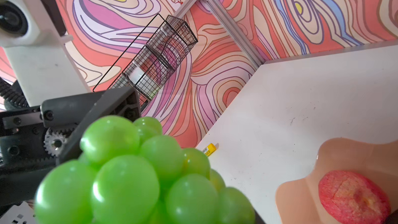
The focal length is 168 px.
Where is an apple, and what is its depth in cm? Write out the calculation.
Position in the image: (353, 198)
Edges: (338, 221), (367, 178)
Size in pixels = √((367 - 338)² + (221 - 178)²) = 52 px
Actual size ≈ 5.4 cm
Distance = focal length × actual size / size in pixels = 168 × 5.4 / 52 = 17.4 cm
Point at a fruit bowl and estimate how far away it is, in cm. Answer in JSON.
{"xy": [347, 154], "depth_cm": 22.1}
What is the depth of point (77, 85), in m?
0.145
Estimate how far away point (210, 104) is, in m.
0.742
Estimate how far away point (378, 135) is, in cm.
25.5
